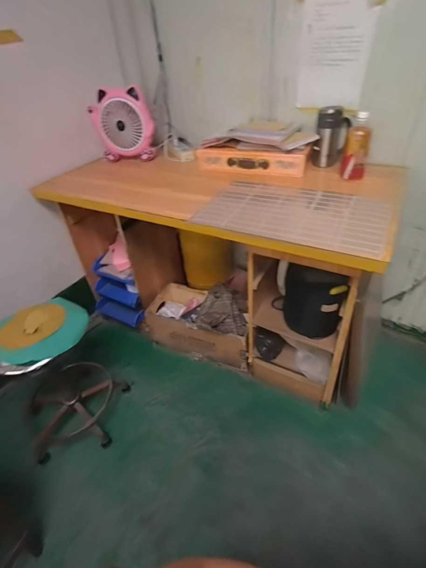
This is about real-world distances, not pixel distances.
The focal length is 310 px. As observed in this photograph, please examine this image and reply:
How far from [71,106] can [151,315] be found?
89.8cm

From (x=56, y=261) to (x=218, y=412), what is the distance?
0.857 metres

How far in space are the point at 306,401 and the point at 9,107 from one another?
138.2 cm

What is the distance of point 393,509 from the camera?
85.6 cm

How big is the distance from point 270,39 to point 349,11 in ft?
0.779

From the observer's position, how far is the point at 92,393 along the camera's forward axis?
1119 millimetres

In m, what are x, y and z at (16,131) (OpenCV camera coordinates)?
(-0.682, -0.527, 1.079)

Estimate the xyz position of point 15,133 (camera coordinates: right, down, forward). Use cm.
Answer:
(-68.5, -52.2, 107.8)

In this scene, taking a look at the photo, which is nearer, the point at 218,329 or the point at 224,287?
the point at 218,329

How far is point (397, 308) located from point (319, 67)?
92.1cm

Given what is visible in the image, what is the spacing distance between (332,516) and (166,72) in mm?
1601

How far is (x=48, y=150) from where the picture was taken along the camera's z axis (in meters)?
1.269

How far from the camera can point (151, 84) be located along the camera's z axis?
1.274 m

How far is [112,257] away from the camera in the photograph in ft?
4.501

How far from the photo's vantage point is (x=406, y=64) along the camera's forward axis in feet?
2.920

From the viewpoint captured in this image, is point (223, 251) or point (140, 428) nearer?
point (140, 428)

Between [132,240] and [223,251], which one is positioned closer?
[132,240]

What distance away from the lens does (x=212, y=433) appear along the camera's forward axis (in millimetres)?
1087

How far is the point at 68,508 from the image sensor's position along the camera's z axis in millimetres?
880

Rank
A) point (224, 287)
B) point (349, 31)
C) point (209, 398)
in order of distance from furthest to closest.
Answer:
1. point (224, 287)
2. point (209, 398)
3. point (349, 31)

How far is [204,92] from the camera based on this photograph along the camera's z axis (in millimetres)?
1209

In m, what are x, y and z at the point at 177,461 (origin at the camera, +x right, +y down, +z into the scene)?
(-0.117, 0.584, 1.025)

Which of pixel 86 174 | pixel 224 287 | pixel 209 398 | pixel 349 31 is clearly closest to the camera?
pixel 349 31
